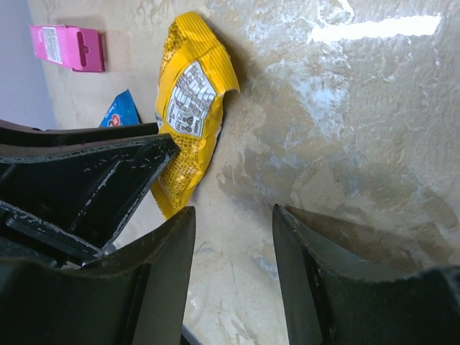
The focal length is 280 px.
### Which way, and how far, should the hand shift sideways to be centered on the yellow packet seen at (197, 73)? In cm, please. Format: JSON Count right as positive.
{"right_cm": -1.7}

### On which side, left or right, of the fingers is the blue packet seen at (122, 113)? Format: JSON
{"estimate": "left"}

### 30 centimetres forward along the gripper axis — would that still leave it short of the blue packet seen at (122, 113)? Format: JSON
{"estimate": false}

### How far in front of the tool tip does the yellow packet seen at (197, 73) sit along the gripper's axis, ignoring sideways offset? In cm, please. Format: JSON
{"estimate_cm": 4.5}

